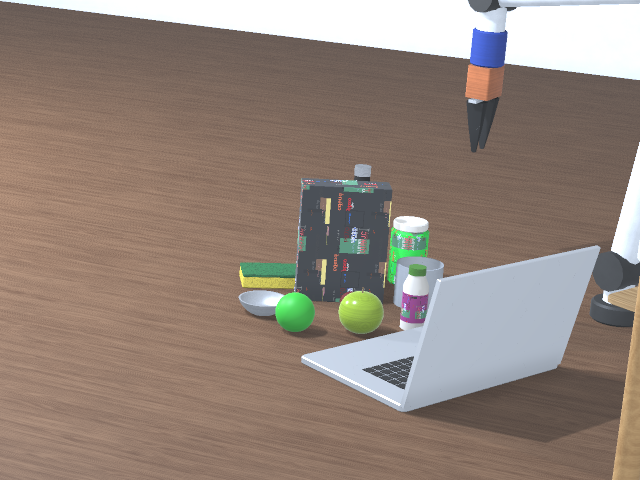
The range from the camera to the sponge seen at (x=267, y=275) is 2.66 m.
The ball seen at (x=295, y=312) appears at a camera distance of 2.42 m.
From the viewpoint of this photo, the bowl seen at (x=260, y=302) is 2.56 m away.
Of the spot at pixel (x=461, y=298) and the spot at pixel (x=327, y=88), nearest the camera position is the spot at pixel (x=461, y=298).
